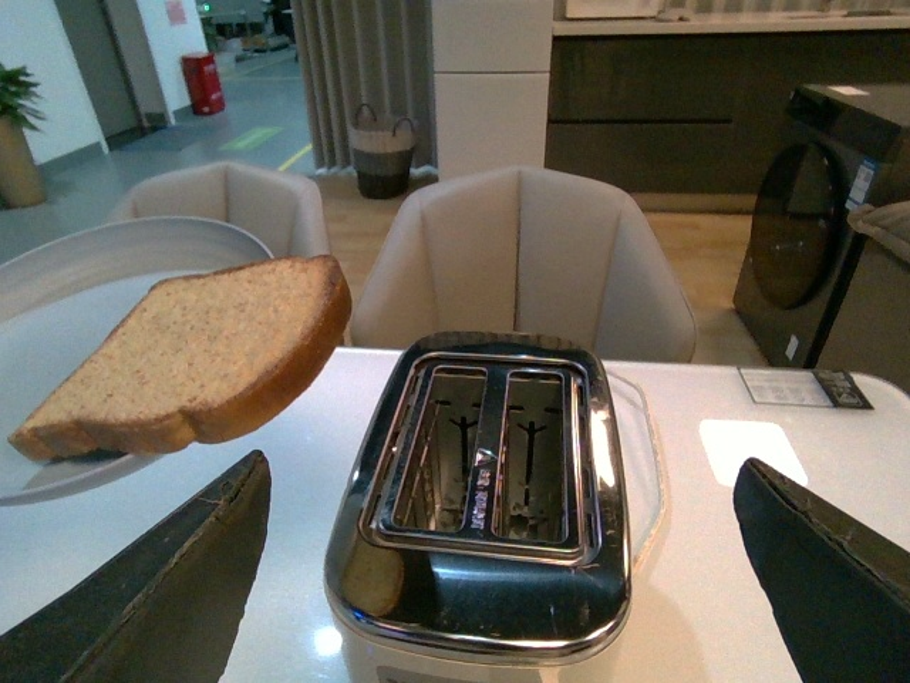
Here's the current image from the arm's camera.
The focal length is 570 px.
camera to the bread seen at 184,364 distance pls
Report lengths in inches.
9.4 inches.
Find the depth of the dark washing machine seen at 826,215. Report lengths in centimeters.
168.2 centimeters.
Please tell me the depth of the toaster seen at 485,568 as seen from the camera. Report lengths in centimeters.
26.9 centimeters.
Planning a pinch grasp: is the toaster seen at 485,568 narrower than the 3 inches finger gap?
Nope.
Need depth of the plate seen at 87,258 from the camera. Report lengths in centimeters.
35.2 centimeters.
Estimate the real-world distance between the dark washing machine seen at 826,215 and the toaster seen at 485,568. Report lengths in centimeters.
185.9 centimeters.
